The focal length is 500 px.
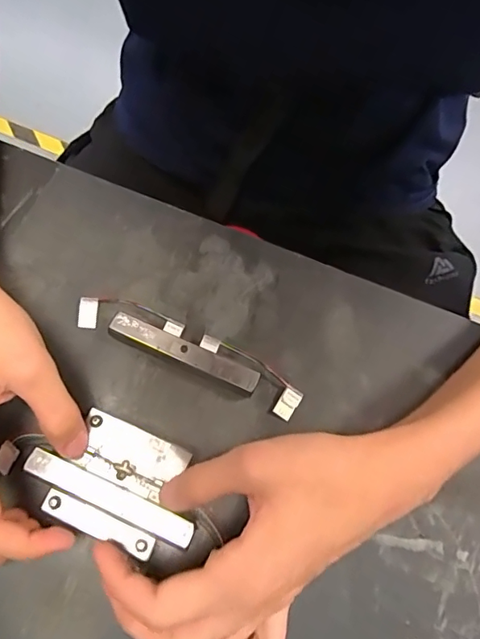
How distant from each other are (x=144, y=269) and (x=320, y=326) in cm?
12.5

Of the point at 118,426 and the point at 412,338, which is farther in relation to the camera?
the point at 412,338

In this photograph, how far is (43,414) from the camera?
0.801ft

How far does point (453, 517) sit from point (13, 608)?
257 millimetres

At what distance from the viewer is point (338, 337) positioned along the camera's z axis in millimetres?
339

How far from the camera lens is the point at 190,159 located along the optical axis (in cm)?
47.2

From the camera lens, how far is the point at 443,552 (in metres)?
0.305

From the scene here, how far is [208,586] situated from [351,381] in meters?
0.154

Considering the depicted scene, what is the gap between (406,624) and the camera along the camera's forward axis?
0.294 meters

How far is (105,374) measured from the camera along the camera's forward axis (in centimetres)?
31.3

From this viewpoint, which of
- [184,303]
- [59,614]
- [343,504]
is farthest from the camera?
[184,303]

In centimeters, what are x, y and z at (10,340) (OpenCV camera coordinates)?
(-11.5, 1.0, 24.2)

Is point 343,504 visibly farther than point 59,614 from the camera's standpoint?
No

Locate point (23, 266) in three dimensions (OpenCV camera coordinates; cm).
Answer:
(-14.8, -3.6, 32.8)

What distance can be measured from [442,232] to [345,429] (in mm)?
313

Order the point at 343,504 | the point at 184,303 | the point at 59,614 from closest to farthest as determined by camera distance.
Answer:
the point at 343,504 < the point at 59,614 < the point at 184,303

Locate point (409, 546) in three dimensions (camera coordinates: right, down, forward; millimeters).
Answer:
(97, 131, 303)

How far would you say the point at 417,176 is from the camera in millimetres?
497

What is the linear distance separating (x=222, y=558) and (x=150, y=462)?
0.220 feet

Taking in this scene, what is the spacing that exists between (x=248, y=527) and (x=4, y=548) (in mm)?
115

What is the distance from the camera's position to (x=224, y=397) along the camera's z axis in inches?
12.48

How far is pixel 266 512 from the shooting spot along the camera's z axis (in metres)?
0.238

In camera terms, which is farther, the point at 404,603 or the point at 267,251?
the point at 267,251
